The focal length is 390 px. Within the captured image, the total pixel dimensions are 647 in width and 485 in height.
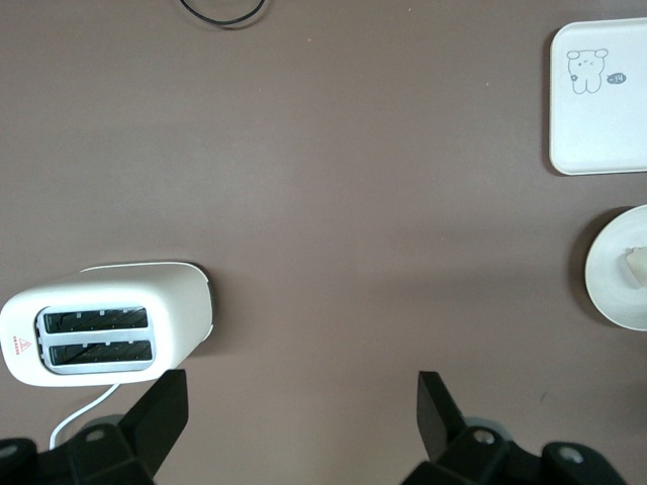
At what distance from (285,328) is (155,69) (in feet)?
1.49

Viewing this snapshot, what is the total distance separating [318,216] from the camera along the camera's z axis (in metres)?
0.62

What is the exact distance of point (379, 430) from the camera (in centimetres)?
65.8

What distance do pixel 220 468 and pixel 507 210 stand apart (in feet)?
2.11

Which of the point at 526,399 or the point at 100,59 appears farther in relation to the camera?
the point at 526,399

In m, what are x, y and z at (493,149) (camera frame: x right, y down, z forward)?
(0.259, -0.152, 0.605)

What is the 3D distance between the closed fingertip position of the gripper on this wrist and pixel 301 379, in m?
0.51

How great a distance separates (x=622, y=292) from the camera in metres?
0.62

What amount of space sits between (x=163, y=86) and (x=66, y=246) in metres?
0.30

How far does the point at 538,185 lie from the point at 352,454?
53.7 cm

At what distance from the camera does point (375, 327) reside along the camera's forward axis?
63.8 centimetres

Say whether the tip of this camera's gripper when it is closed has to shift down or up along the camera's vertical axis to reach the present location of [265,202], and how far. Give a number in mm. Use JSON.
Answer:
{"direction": "up", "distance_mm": 132}

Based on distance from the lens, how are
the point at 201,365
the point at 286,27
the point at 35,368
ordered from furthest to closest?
the point at 201,365 → the point at 286,27 → the point at 35,368

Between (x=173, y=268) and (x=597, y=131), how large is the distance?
2.231 feet

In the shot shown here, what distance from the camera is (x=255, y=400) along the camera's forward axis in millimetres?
654

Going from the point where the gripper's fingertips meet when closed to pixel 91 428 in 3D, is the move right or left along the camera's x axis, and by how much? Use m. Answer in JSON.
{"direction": "left", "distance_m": 0.056}

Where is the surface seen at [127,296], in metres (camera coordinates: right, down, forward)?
(-0.243, 0.061, 0.477)

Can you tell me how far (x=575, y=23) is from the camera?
578 millimetres

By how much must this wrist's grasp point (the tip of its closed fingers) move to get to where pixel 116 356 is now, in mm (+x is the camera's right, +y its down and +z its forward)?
(-263, 80, 342)

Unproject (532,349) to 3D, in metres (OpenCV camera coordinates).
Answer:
(0.338, 0.168, 0.640)

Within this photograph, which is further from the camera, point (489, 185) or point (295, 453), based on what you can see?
point (295, 453)

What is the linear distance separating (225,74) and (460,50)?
35.8 centimetres

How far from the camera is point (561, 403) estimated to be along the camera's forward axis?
0.65m

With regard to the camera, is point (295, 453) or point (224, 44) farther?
point (295, 453)

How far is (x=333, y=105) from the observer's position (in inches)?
23.58

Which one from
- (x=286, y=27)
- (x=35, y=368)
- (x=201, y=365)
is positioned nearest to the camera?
(x=35, y=368)

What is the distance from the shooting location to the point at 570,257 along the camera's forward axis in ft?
2.04
